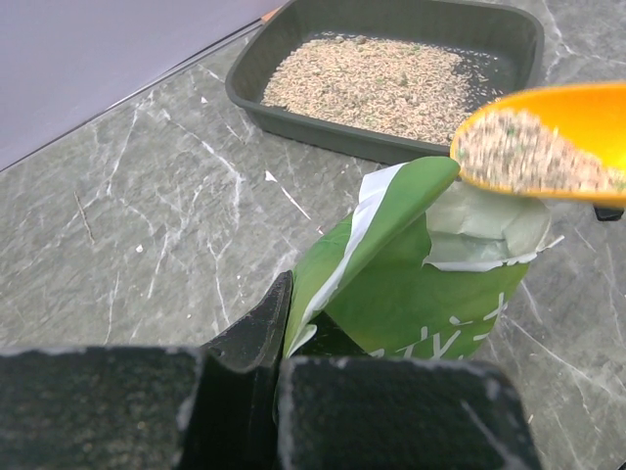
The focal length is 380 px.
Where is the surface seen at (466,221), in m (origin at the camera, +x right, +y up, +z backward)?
(0.081, 0.008, -0.200)

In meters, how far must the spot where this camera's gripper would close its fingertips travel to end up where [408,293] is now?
0.054

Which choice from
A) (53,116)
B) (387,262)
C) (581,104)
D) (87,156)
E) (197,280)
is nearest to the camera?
(387,262)

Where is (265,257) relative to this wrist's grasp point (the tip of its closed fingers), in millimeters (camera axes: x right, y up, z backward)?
(-45, -4, -270)

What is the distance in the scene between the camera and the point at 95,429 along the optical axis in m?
0.030

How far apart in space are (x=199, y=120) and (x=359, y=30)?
27.6 centimetres

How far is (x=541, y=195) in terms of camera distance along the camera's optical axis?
7.05 inches

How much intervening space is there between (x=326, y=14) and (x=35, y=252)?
1.714ft

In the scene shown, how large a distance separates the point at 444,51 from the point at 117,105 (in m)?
0.502

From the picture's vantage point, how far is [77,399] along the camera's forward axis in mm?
31

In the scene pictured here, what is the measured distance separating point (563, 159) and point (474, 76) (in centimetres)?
37.2

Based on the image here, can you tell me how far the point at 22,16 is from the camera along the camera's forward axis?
49.3 centimetres

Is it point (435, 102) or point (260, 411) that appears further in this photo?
point (435, 102)

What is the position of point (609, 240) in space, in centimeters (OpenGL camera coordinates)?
(28.8, -0.3, -36.6)

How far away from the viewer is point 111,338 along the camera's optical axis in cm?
40.1

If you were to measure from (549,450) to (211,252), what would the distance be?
36.1 cm

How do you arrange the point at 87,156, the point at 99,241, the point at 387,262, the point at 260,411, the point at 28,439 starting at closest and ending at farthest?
the point at 28,439 < the point at 260,411 < the point at 387,262 < the point at 99,241 < the point at 87,156

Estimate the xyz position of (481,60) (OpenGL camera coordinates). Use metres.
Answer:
(0.229, 0.239, -0.511)

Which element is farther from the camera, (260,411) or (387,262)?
(387,262)

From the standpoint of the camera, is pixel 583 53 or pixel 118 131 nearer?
pixel 583 53

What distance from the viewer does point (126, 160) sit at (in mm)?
536

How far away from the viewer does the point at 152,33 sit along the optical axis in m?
0.599

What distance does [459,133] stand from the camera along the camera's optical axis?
202 millimetres

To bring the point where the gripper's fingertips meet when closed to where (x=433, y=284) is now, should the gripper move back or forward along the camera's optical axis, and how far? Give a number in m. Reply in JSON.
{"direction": "forward", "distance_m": 0.025}

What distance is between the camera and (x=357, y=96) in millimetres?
506

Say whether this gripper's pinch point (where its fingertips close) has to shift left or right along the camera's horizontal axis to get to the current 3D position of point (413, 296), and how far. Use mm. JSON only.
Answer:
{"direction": "right", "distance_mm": 51}

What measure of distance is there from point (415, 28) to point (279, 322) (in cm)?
56.3
